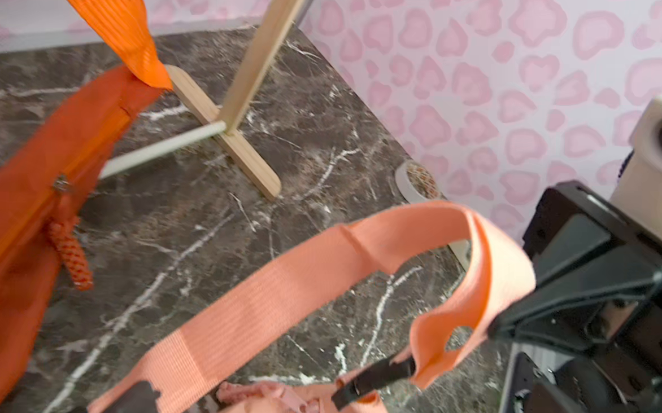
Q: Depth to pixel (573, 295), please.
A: approx. 179 mm
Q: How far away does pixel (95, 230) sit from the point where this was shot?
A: approx. 371 mm
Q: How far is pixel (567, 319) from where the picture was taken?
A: approx. 199 mm
